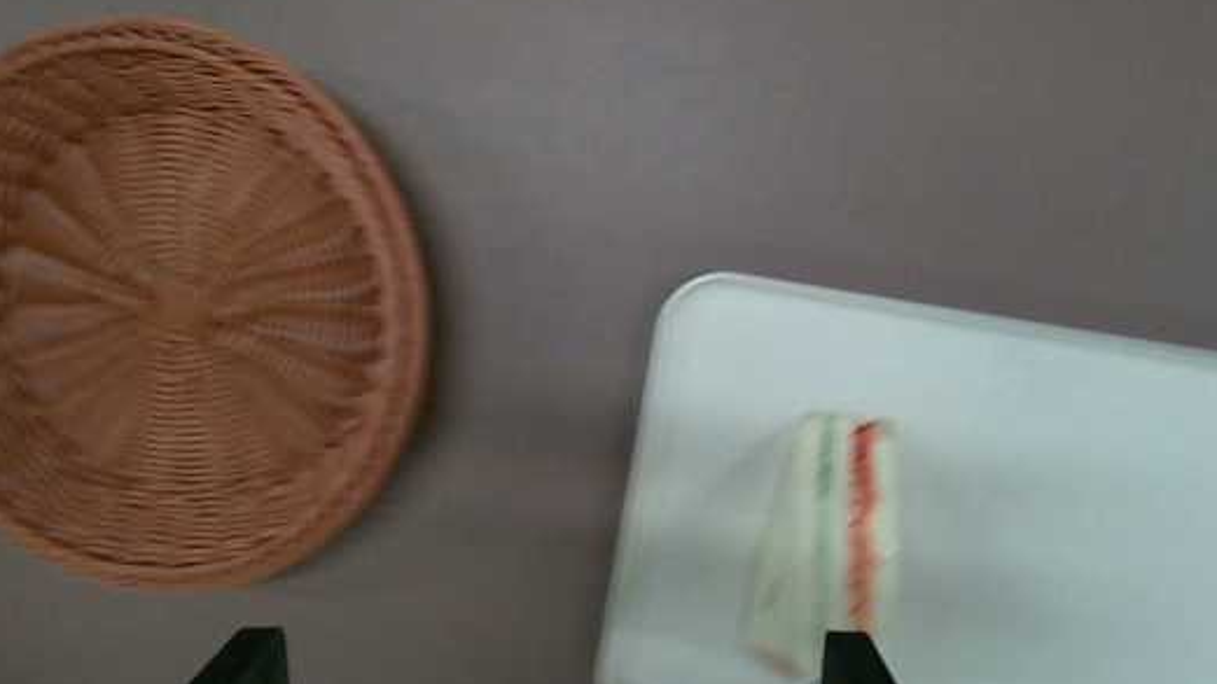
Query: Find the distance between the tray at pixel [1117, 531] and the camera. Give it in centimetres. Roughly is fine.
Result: about 50 centimetres
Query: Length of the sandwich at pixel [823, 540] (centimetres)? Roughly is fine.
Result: about 15 centimetres
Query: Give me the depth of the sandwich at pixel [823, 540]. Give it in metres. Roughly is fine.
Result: about 0.47 metres
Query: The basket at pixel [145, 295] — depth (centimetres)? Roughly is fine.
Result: about 50 centimetres
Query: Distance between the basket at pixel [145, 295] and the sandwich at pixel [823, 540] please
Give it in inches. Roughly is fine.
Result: about 15 inches
